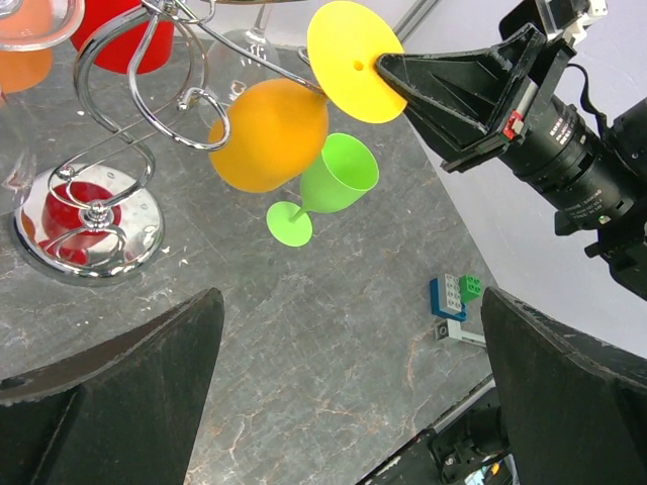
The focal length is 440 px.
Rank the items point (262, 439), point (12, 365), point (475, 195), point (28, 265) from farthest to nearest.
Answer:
point (475, 195) > point (262, 439) > point (28, 265) > point (12, 365)

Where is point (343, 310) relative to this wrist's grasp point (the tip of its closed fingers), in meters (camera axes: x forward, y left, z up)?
(0.487, -0.019, -0.080)

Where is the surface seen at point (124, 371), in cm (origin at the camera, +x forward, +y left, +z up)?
(8.8, 3.8, -2.5)

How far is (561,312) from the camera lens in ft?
2.677

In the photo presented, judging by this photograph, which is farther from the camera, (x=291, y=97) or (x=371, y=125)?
(x=371, y=125)

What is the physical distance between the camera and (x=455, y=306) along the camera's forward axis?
712 millimetres

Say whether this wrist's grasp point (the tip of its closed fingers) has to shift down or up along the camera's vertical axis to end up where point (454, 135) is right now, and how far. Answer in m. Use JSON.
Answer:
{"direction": "up", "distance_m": 0.088}

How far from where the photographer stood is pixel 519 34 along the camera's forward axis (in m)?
0.279

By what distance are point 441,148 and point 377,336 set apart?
410mm

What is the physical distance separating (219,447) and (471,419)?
0.374 m

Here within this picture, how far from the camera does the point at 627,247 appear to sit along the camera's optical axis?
0.297 m

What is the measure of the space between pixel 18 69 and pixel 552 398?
0.398m

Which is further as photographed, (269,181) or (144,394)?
(269,181)

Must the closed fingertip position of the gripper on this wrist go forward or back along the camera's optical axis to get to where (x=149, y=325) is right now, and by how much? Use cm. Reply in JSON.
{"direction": "back", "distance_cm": 3.7}

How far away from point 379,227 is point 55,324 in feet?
1.591

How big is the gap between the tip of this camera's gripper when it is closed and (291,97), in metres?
0.213

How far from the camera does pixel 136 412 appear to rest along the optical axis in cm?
9.2

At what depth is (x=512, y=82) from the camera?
271 mm

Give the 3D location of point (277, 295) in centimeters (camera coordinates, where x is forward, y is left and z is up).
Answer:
(59.1, 6.0, -7.1)

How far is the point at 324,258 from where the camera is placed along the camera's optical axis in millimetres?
660

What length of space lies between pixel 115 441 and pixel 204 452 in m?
0.428

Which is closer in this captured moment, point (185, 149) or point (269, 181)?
point (269, 181)

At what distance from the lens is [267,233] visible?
0.627m

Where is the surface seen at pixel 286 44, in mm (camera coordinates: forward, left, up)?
(850, 70, 382)

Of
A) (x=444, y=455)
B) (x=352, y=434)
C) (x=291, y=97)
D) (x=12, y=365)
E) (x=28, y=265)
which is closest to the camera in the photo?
(x=291, y=97)

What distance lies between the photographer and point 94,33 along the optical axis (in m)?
0.283

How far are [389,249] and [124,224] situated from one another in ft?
1.354
